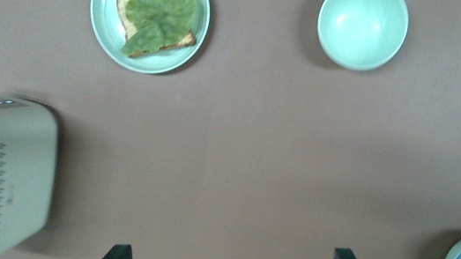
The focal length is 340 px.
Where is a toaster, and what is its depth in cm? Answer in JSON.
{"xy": [14, 131], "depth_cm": 50.7}
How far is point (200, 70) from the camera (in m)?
0.59
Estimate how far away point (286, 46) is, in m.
0.58
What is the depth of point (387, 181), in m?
0.60
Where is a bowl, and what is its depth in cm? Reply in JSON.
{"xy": [362, 25], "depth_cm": 56.1}
